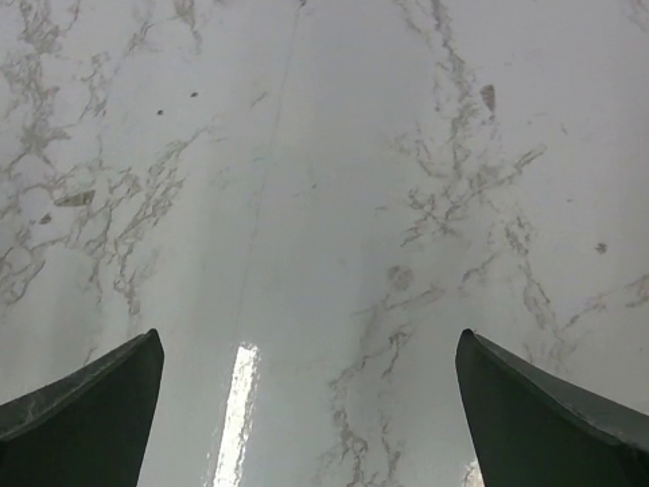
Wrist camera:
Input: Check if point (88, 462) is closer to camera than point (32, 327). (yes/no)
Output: Yes
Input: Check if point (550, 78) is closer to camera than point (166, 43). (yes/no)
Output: Yes
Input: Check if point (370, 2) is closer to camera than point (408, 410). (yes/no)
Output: No
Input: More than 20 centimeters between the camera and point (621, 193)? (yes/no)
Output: Yes
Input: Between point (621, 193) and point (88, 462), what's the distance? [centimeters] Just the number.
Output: 25.9
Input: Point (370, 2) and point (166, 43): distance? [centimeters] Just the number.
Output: 12.4
